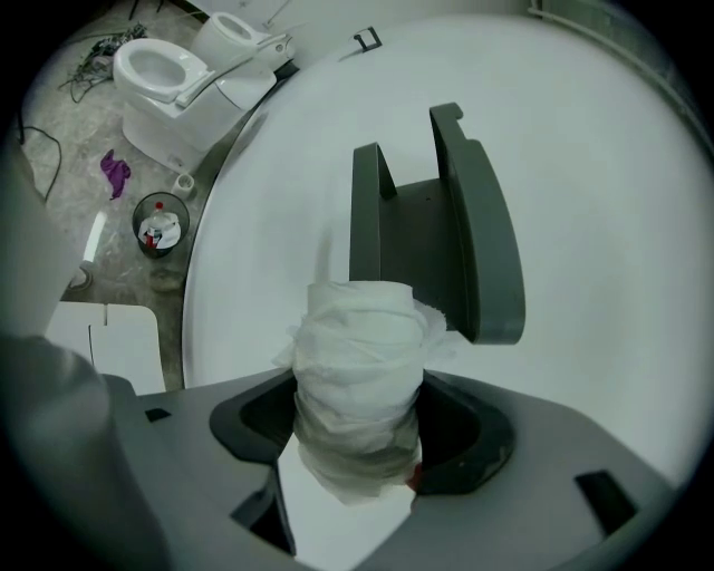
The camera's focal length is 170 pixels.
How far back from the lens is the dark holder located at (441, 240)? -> 156 mm
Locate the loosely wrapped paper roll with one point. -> (359, 380)
